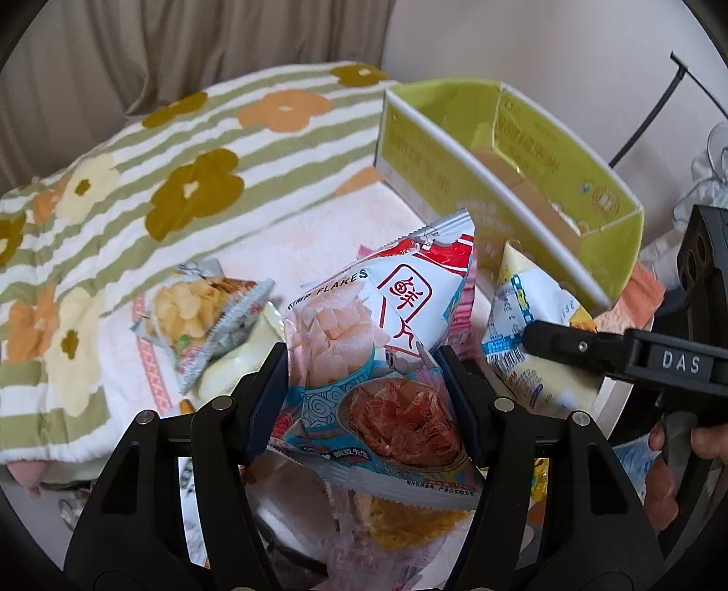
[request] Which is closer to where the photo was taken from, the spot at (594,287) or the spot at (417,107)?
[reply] the spot at (594,287)
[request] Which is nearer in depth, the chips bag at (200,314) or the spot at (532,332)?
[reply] the spot at (532,332)
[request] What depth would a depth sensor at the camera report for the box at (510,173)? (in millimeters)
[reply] 386mm
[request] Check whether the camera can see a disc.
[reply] no
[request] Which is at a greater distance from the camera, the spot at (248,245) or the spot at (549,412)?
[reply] the spot at (248,245)
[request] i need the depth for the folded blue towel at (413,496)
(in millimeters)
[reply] can't see any folded blue towel
